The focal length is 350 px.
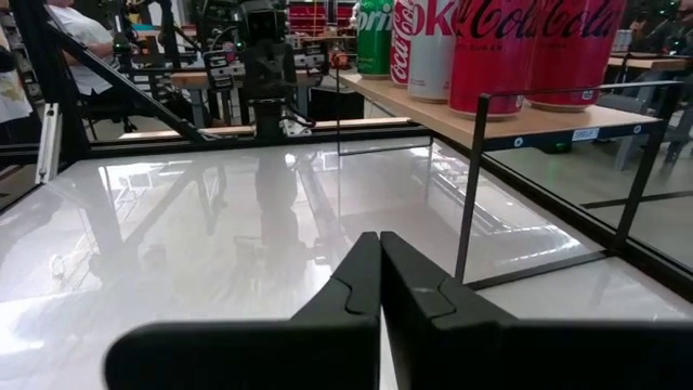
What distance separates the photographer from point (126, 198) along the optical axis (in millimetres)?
525

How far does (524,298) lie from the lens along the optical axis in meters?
0.33

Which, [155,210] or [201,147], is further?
[201,147]

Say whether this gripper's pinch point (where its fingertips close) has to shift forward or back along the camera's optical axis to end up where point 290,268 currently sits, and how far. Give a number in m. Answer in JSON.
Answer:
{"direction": "forward", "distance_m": 0.261}

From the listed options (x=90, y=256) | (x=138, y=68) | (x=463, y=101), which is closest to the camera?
(x=463, y=101)

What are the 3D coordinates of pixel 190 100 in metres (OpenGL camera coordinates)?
(-1.000, 0.620, -2.252)

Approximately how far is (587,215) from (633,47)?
373.4cm

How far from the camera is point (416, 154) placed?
688mm

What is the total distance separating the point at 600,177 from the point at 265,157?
2.76 metres

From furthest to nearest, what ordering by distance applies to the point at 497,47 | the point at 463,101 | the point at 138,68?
the point at 138,68 > the point at 463,101 > the point at 497,47

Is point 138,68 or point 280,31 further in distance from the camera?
point 138,68

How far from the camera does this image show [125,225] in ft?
1.48

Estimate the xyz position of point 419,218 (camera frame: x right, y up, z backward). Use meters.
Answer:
(0.097, -0.028, -0.462)

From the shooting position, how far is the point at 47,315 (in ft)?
1.02

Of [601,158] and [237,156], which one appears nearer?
[237,156]

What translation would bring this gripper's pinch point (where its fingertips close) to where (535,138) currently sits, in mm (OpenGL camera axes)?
(143, 66, -172)

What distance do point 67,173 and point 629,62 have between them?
12.215 feet

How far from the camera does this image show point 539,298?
1.067 ft

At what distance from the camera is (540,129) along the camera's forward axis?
0.951 feet

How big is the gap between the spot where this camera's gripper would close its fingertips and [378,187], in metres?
0.44

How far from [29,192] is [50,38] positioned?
25.9 centimetres

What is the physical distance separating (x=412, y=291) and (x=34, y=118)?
435.8 cm

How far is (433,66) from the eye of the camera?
0.37m

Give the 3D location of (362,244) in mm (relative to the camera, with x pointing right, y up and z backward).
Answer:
(5, -13, -97)

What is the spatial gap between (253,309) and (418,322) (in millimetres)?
279

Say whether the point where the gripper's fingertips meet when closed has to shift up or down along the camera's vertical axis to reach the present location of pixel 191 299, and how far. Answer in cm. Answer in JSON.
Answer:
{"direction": "down", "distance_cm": 7.8}

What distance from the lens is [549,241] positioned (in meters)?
0.41
